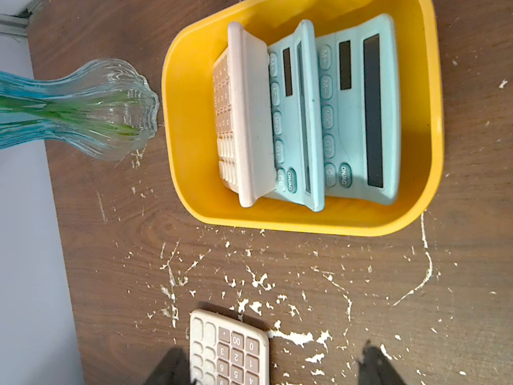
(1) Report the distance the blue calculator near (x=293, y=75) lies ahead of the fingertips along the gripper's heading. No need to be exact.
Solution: 8 inches
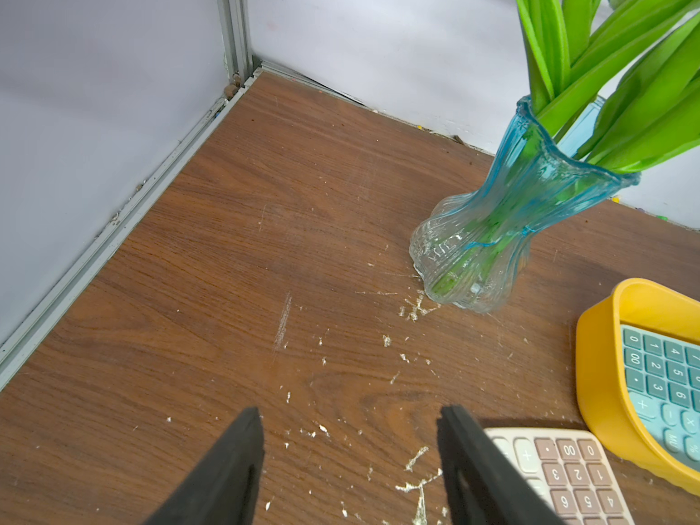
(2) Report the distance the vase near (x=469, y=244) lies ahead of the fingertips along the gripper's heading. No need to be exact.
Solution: 7 inches
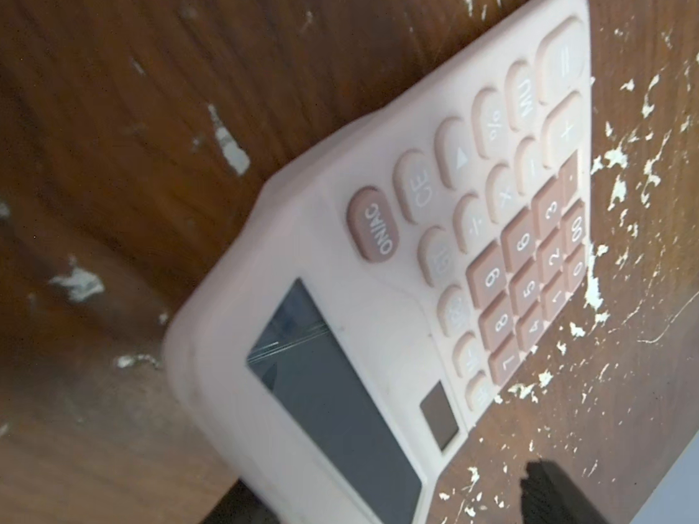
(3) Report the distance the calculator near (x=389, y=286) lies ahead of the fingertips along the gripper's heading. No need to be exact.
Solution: 1 inch
